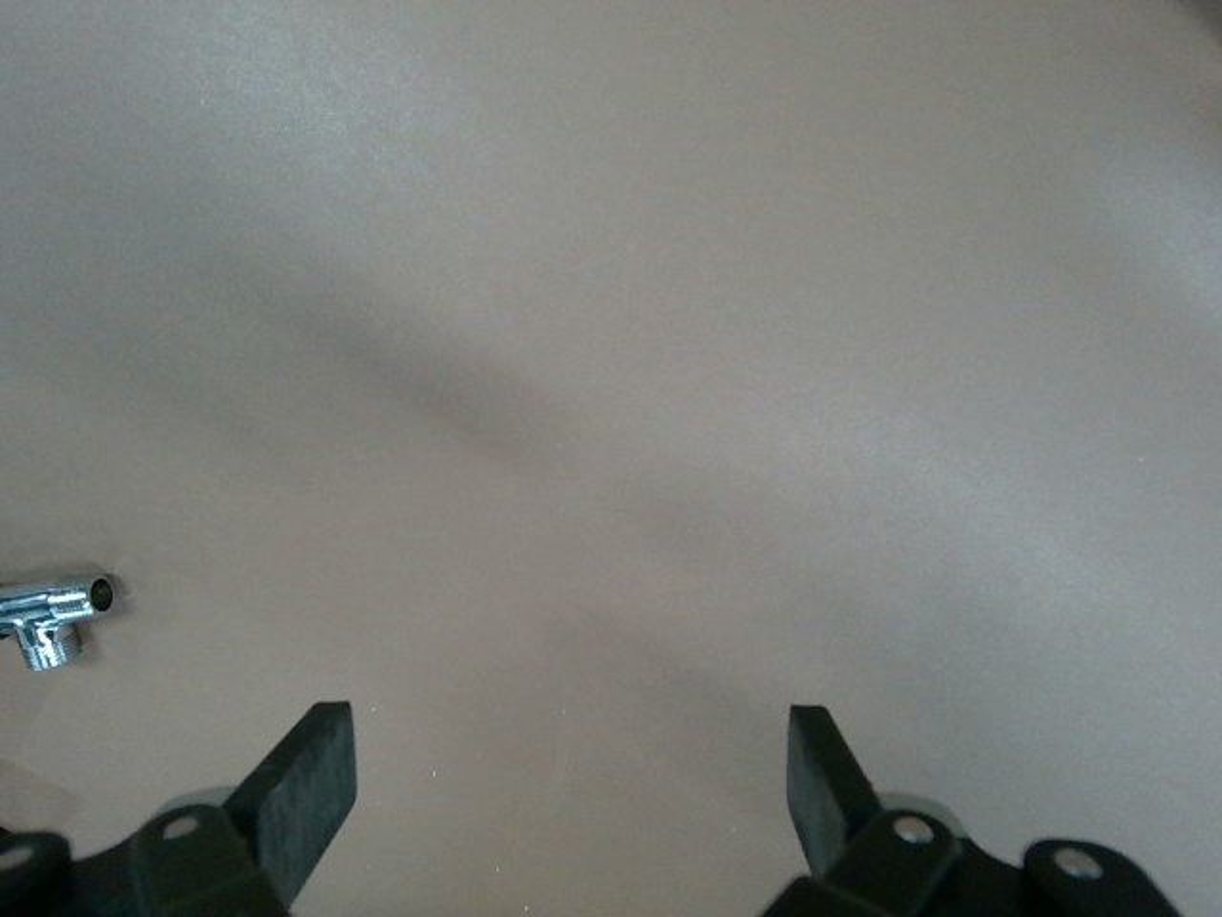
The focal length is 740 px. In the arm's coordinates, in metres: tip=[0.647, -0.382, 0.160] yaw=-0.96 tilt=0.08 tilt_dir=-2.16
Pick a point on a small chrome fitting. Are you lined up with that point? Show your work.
Small chrome fitting: at (44, 612)
Going straight down, the gripper lands at: (582, 546)
Gap right in the picture ≈ -0.228 m
Gap up in the picture ≈ -0.019 m
Picture right, in the arm's axes = (cos(yaw), sin(yaw)) = (cos(-0.96), sin(-0.96)) = (0.574, -0.819)
Picture up, in the arm's axes = (-sin(yaw), cos(yaw)) = (0.819, 0.574)
Move = gap right * picture right + gap up * picture up = -0.228 * (0.574, -0.819) + (-0.019) * (0.819, 0.574) = (-0.146, 0.176) m
New position = tip + move = (0.647, -0.382) + (-0.146, 0.176) = (0.501, -0.206) m
Distance to move = sqrt((-0.146)^2 + 0.176^2) = 0.229 m
Lined up (within 0.02 m)? 0.229 >= 0.02, so no
